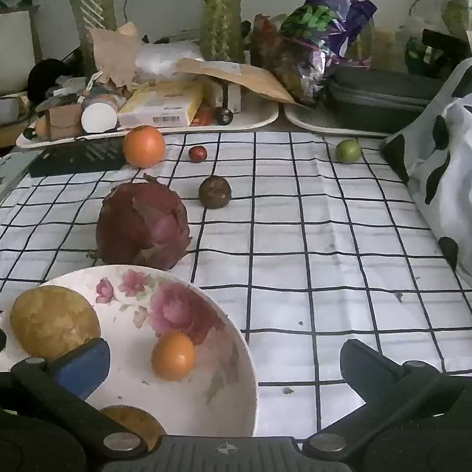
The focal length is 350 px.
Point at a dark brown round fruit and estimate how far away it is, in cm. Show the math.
Position in the image: (216, 189)
Opposite edges: (198, 192), (231, 192)
Size in pixels = 231 - 198 = 33 px
Physical size ≈ 3.1 cm
Depth = focal length * physical size / size in pixels = 350 * 3.1 / 33 = 32.9 cm
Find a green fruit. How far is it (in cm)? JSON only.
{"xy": [349, 149], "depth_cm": 37.7}
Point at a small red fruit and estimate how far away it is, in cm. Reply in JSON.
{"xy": [197, 153], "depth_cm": 40.1}
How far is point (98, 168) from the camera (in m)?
0.414
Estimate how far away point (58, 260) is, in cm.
30.3
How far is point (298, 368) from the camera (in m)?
0.217
